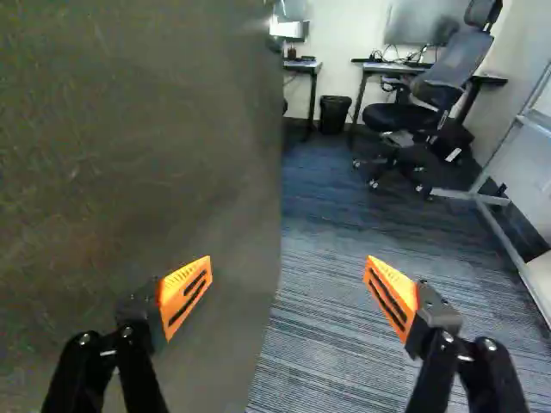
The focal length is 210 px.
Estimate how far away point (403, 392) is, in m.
0.737
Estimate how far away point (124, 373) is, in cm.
8.5
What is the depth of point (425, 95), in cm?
148.5
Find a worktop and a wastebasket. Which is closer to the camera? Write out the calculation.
Worktop: at (392, 68), depth ≈ 178.5 cm
Wastebasket: at (335, 114), depth ≈ 244.1 cm
Compare the depths: 178.5 < 244.1
Closer: worktop
